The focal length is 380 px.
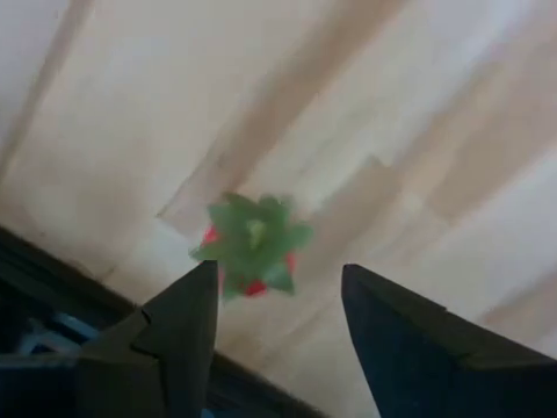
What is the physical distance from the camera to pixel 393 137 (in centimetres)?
12.6

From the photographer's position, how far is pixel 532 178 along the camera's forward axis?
136 millimetres

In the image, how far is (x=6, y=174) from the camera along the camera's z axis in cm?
12.6

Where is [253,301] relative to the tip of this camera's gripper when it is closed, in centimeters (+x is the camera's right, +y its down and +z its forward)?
(-1.2, 1.9, 4.9)

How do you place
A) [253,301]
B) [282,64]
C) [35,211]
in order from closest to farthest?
[282,64]
[35,211]
[253,301]

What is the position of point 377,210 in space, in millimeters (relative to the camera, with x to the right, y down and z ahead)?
(36, 1, 140)

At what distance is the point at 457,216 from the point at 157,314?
0.115 m

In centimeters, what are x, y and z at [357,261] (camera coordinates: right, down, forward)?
(3.1, 2.1, 15.1)

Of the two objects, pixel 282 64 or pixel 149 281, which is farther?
pixel 149 281

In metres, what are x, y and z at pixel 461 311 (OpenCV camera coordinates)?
(0.077, 0.044, 0.165)

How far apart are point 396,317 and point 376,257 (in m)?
0.074

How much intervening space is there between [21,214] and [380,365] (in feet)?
0.439

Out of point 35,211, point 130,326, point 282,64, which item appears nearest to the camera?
point 130,326

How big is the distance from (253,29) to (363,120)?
44mm

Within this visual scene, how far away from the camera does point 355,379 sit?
185mm

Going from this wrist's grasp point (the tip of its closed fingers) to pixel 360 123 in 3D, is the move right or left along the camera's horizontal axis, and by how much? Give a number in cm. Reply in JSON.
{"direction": "right", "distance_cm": 2.5}

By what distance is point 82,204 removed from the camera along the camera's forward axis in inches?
5.26

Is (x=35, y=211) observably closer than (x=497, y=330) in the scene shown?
Yes

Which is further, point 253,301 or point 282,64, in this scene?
point 253,301

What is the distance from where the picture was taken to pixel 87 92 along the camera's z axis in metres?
0.115

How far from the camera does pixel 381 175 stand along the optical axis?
0.133 metres

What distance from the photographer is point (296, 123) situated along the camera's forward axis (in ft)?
0.402

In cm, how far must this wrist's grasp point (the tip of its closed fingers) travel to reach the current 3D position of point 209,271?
2.3

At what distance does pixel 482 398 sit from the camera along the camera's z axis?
5.5 centimetres

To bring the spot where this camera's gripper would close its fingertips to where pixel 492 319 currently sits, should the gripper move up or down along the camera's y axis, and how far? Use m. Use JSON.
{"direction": "down", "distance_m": 0.028}

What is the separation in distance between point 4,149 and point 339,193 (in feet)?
0.388

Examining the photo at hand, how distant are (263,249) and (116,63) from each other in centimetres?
8.1
